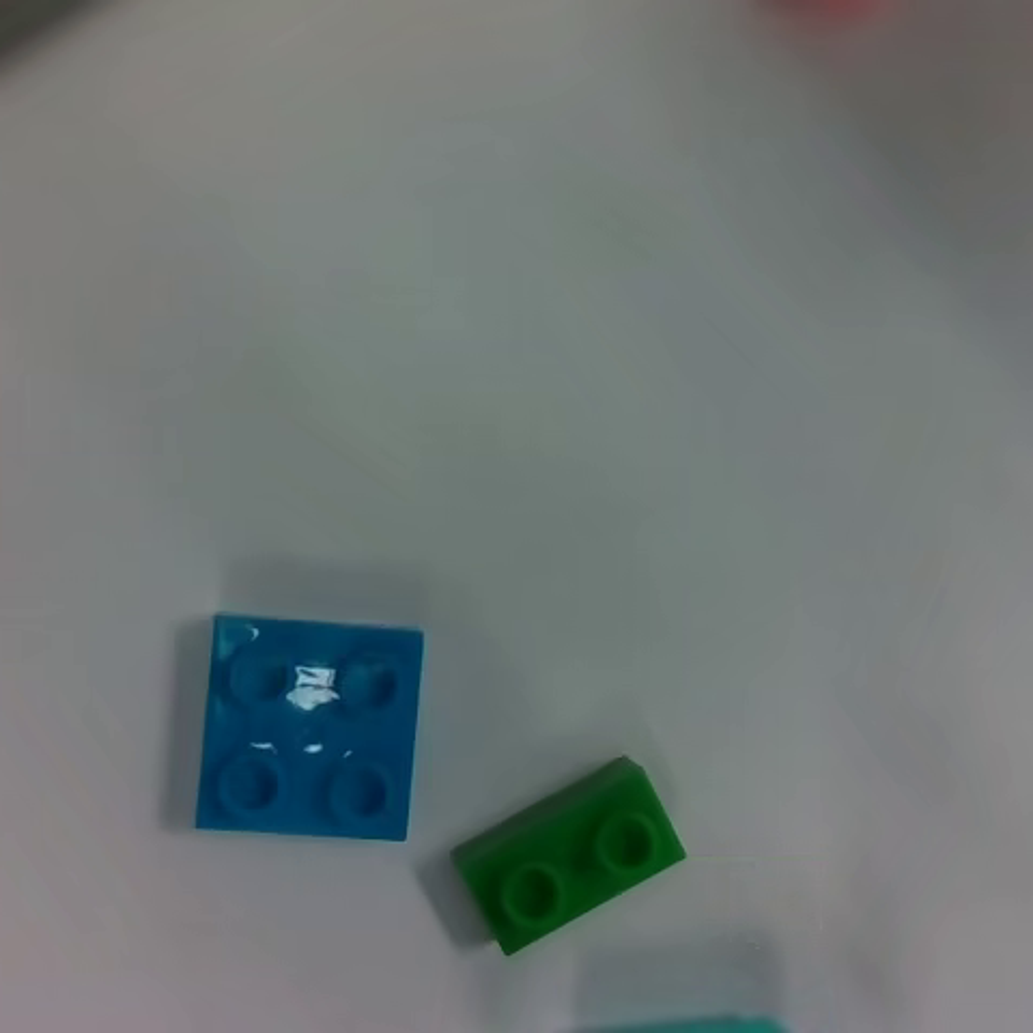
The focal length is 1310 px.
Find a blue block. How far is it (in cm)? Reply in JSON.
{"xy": [310, 726], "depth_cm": 19.2}
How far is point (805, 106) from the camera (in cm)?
20.7
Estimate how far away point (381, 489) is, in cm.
20.0
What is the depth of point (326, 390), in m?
0.199
